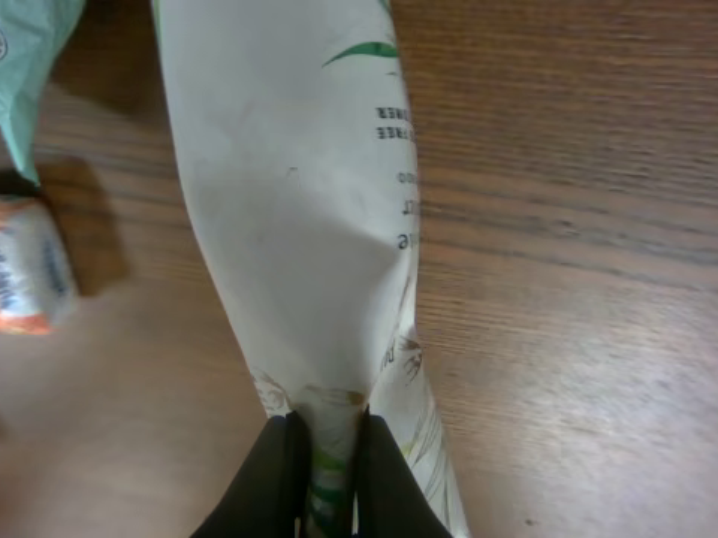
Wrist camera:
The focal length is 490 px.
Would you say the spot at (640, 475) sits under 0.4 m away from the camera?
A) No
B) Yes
B)
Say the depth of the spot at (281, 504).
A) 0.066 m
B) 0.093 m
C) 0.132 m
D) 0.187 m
A)
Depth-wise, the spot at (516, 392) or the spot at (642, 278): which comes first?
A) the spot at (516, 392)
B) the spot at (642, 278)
B)
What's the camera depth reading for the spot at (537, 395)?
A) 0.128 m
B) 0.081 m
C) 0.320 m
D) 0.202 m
D)
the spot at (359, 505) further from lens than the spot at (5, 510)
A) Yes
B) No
B)
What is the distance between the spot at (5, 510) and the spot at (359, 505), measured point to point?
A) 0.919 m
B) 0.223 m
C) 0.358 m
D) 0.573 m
C)
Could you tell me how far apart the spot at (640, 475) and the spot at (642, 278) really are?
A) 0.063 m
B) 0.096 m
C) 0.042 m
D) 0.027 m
B)
